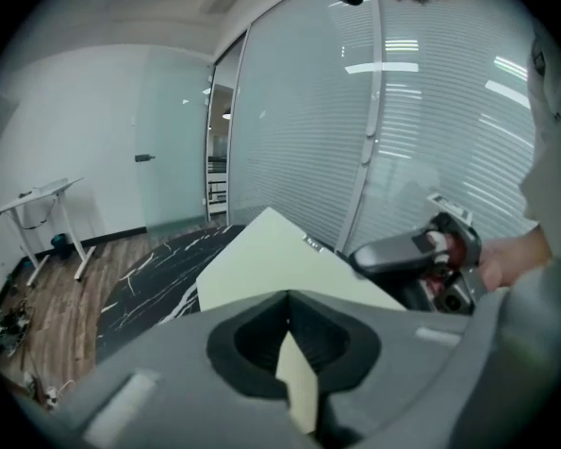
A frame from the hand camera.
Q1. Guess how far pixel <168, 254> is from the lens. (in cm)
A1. I'd estimate 41.9 cm.

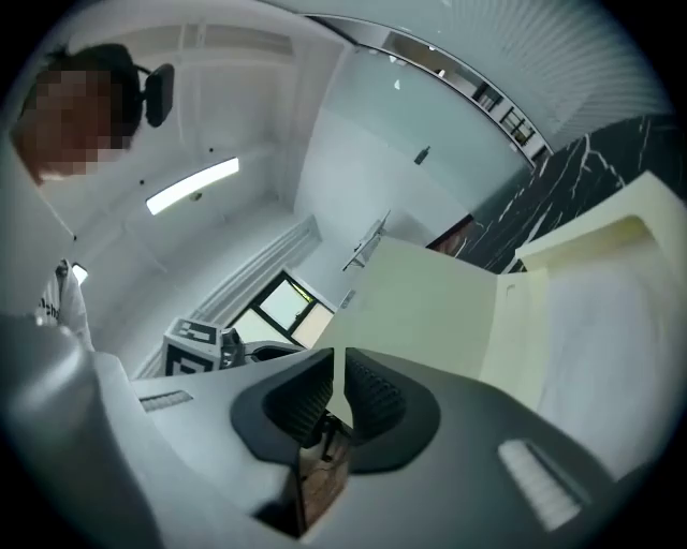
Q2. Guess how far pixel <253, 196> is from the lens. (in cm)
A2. I'd estimate 301.3 cm.

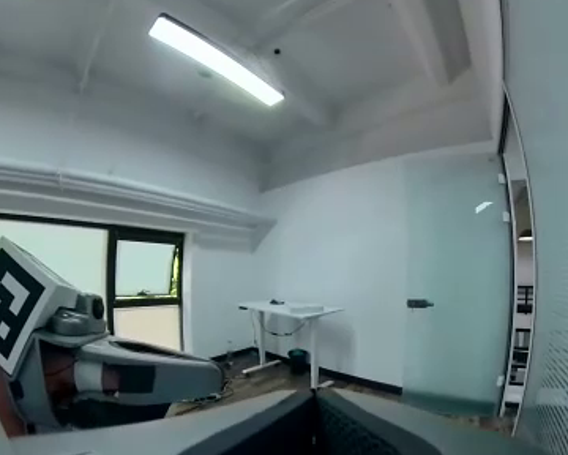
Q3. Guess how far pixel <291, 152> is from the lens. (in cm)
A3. I'd estimate 348.0 cm.

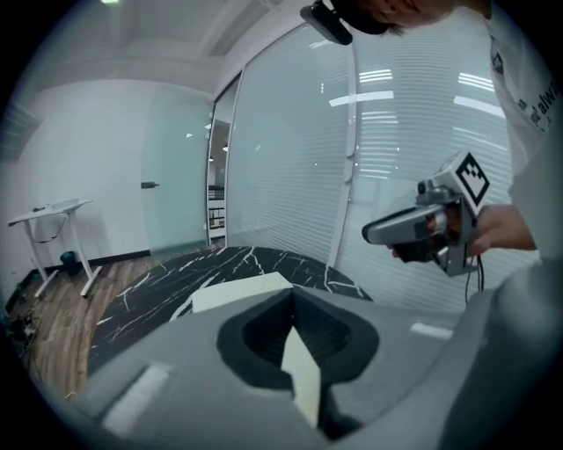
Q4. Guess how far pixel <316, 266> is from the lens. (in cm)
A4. I'd estimate 54.8 cm.

